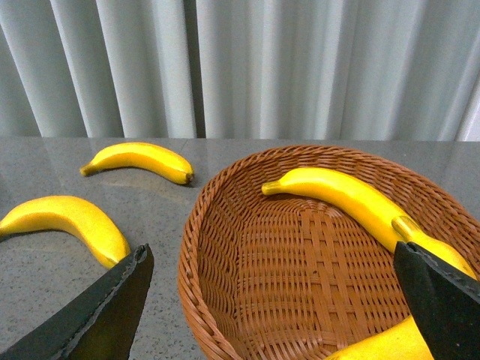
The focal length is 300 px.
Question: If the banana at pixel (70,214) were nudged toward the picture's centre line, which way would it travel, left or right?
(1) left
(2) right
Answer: (2) right

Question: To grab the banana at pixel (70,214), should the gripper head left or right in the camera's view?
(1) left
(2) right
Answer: (1) left

